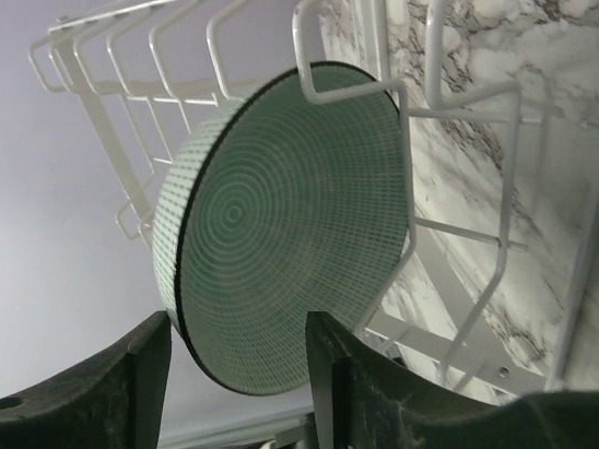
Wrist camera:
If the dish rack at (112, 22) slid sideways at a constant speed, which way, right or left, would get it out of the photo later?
right
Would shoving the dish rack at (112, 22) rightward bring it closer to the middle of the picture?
yes
